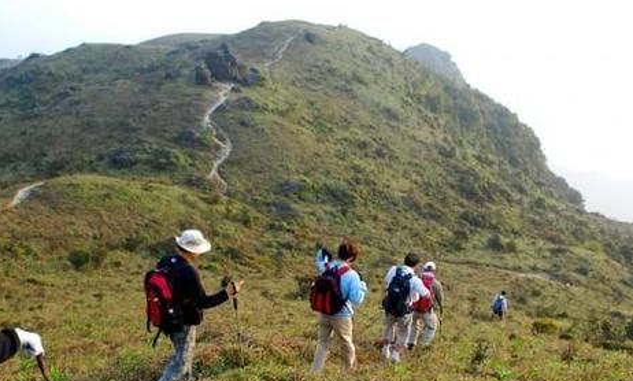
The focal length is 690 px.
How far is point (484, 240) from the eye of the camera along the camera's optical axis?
68399 mm

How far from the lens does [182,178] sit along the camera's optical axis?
61.9m

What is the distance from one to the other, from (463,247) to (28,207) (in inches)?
1510

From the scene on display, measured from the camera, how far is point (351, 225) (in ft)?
205

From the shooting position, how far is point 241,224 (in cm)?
5238

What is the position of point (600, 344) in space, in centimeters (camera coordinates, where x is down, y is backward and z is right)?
(492, -2227, 904)

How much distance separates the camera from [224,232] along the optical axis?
48.9m

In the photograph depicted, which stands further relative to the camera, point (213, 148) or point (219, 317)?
point (213, 148)

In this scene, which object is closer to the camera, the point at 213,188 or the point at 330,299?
the point at 330,299

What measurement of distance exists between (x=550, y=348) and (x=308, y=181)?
50997mm

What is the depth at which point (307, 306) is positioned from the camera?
27.3m

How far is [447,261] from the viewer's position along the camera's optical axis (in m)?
58.3

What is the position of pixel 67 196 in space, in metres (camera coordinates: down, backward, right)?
(0.43, -47.79, -17.52)

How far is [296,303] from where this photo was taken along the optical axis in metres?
28.2

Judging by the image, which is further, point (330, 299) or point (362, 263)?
point (362, 263)

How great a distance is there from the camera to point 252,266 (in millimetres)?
43274

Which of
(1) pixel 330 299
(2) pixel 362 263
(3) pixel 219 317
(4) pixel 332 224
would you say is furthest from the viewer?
(4) pixel 332 224

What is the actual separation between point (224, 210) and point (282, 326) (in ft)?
116

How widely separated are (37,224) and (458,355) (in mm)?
33987

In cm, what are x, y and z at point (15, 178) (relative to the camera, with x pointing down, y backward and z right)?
(-101, -5801, -2579)

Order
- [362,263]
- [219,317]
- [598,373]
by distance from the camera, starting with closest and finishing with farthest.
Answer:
[598,373], [219,317], [362,263]

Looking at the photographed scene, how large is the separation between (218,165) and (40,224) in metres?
27.3

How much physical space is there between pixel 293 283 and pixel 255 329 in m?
20.8
